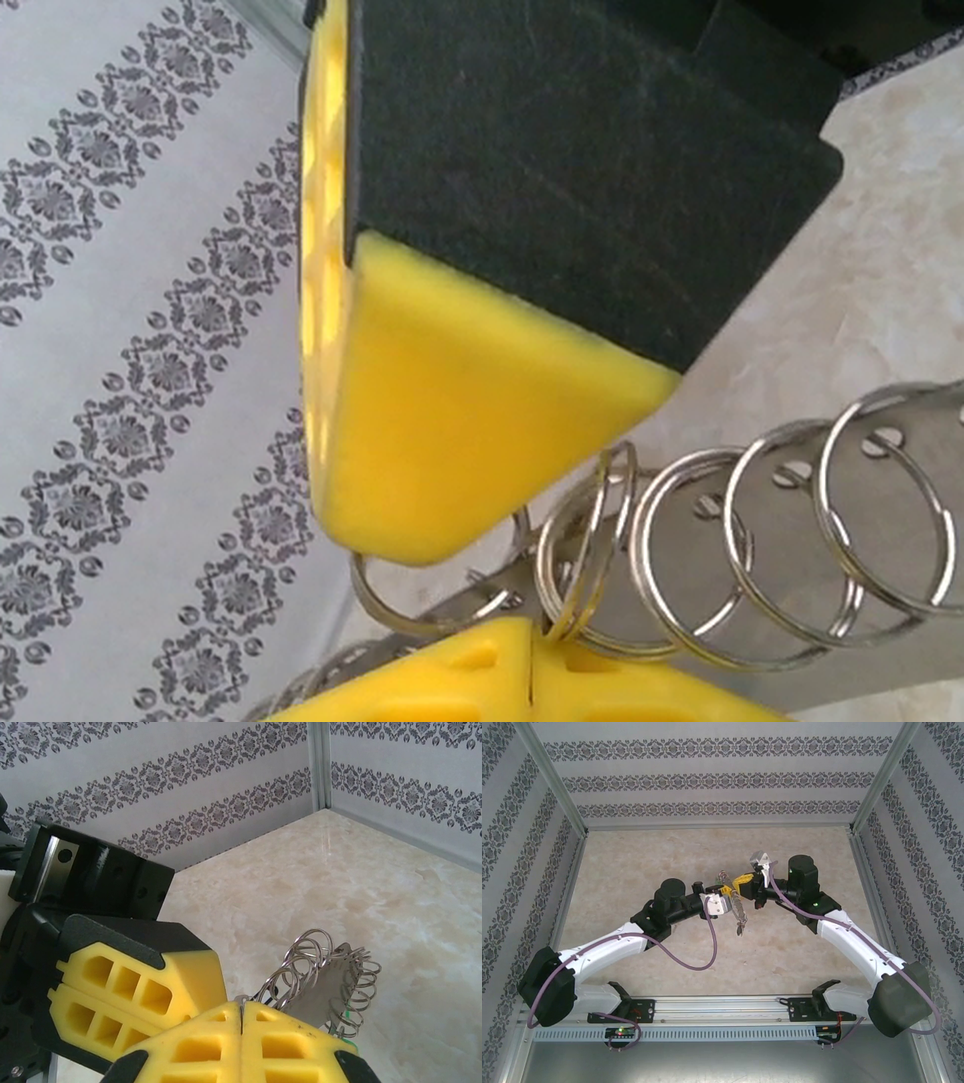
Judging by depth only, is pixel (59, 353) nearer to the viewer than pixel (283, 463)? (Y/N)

Y.

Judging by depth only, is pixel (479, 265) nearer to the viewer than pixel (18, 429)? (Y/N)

Y.

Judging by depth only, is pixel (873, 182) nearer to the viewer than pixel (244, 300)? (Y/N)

Y.

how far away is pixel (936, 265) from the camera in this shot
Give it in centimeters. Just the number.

40.2

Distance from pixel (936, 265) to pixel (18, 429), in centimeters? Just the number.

57.5

